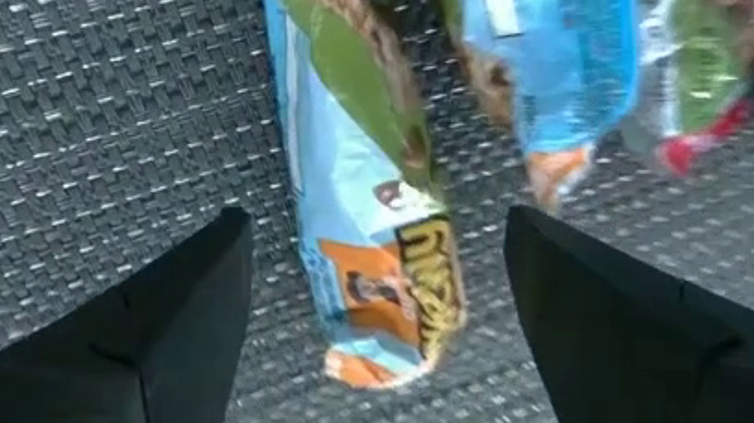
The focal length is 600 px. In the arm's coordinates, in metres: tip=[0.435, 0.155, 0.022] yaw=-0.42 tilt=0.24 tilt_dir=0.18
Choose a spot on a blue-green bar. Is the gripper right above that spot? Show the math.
Blue-green bar: pixel (350, 141)
Spot straight below the gripper: (389, 232)
Offset right in the picture ≈ -0.008 m
Offset up in the picture ≈ 0.018 m
Picture right, in the arm's axes = (cos(yaw), sin(yaw)) = (cos(-0.42), sin(-0.42)) = (0.913, -0.408)
Picture up, in the arm's axes = (-sin(yaw), cos(yaw)) = (0.408, 0.913)
Move = offset right · picture right + offset up · picture up = -0.008 · (0.913, -0.408) + 0.018 · (0.408, 0.913) = (0.000, 0.020) m
Target = tip + move = (0.435, 0.155) + (0.000, 0.020) = (0.435, 0.175) m
Distance to move = √(0.000² + 0.020²) = 0.02000 m
Lined up (within 0.02 m)? 0.02000 ≥ 0.02, so no
